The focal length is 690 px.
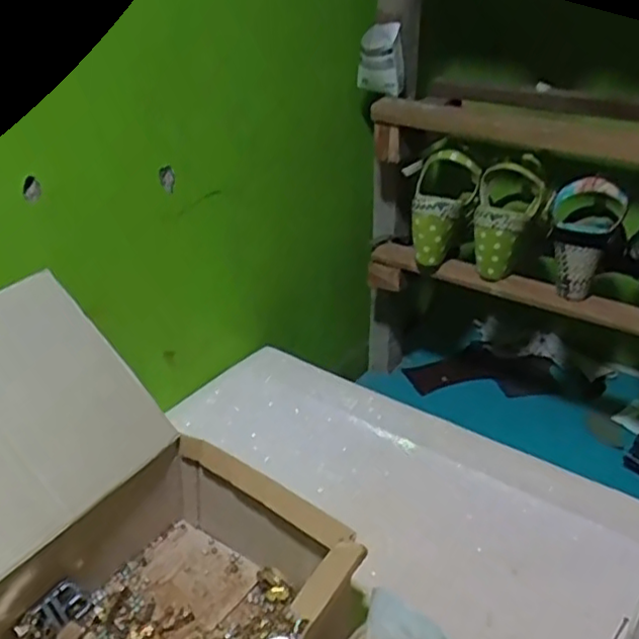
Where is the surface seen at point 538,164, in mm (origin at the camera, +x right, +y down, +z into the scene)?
(268, -190, 839)

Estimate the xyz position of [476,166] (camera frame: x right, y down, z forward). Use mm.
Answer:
(186, -182, 812)

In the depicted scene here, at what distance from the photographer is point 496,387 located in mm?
1032

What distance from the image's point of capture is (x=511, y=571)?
61.6 centimetres

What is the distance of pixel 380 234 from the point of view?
998mm

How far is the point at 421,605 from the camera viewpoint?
0.578m

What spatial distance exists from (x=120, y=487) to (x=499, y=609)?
13.01 inches

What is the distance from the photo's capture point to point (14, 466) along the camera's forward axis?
20.52 inches

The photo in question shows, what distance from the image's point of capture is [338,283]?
1.022 metres

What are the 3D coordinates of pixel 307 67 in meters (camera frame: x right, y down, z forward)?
(-0.015, -0.316, 0.859)

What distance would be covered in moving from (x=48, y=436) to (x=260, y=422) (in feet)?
0.904

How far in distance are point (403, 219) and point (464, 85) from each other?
34.6 cm

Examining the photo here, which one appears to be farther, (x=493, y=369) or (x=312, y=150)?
(x=493, y=369)

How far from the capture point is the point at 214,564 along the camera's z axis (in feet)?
2.002

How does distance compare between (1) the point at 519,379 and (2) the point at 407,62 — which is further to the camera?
(1) the point at 519,379

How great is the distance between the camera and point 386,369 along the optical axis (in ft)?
3.563

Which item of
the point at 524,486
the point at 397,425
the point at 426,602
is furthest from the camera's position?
the point at 397,425

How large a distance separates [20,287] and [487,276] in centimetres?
52.9

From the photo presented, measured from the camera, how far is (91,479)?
54.5 centimetres

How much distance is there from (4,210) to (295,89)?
16.93 inches

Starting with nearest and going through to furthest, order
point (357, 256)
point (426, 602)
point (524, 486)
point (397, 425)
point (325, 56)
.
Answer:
point (426, 602) < point (524, 486) < point (397, 425) < point (325, 56) < point (357, 256)

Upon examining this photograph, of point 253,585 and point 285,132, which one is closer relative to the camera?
point 253,585

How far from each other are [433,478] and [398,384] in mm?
356
